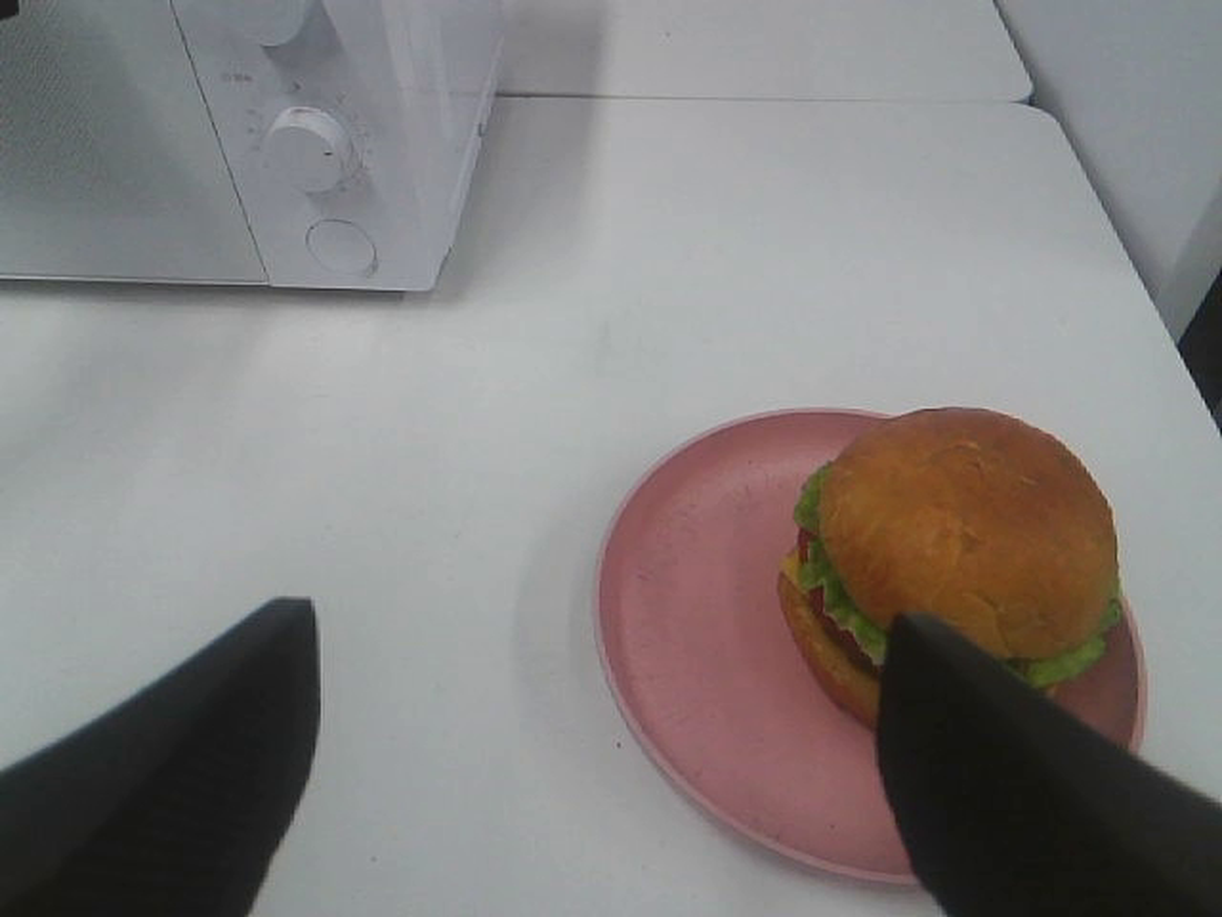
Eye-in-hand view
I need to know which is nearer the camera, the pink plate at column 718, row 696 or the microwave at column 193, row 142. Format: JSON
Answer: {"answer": "pink plate"}
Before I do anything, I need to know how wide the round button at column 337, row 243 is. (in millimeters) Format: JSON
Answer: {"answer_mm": 35}
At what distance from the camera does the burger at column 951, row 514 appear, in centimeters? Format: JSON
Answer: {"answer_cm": 29.8}
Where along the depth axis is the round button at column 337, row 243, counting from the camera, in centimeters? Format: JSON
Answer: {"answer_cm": 50.8}
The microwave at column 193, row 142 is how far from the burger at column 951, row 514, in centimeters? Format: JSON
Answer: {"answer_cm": 38.6}
